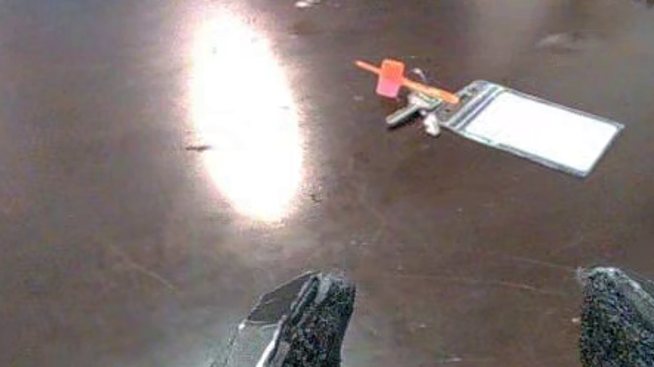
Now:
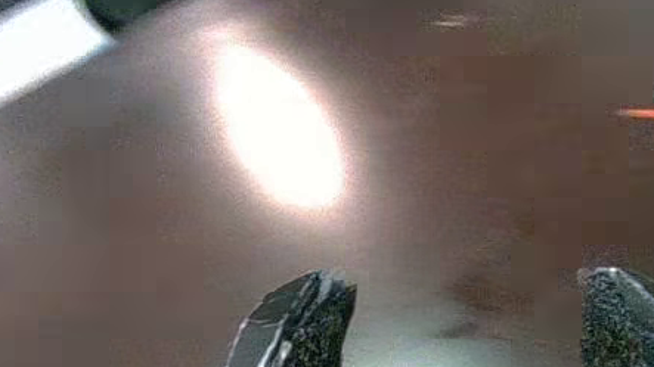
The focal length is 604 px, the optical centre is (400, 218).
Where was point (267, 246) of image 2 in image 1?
[104, 88]
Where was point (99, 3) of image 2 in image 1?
out of view
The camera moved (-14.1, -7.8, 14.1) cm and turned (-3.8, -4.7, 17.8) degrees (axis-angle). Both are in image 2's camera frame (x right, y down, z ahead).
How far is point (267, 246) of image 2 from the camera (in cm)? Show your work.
In image 1: (104, 88)
Lens distortion: small
Corrected for the turn = (104, 88) rotated by (3.8, 4.7, -17.8) degrees = (129, 139)
Parallax in x = 129 - 267 = -138 px
Pixels from centre = 129 - 400 = -271 px
Depth = (focal length · move right - pixels from centre · move ahead) / parallax = (604 · (-14.1) - (-271) · 14.1) / (-138) = (-8516.4 - (-3821.1)) / (-138) = -4695.3 / (-138) = 34.0 cm
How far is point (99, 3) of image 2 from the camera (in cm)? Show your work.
In image 1: out of view, so can't triangulate
Estimated depth ≈ 88.2 cm
